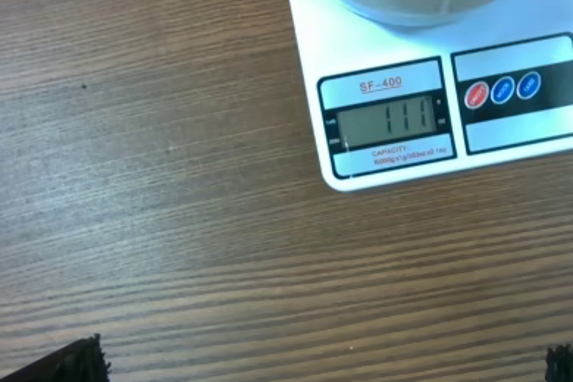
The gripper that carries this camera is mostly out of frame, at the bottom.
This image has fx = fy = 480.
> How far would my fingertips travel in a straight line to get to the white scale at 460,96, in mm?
196 millimeters
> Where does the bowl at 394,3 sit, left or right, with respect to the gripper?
right
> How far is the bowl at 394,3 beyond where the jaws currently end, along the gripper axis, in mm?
137 millimeters
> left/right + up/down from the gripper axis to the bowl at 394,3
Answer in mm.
right by 23 millimeters / up by 59 millimeters
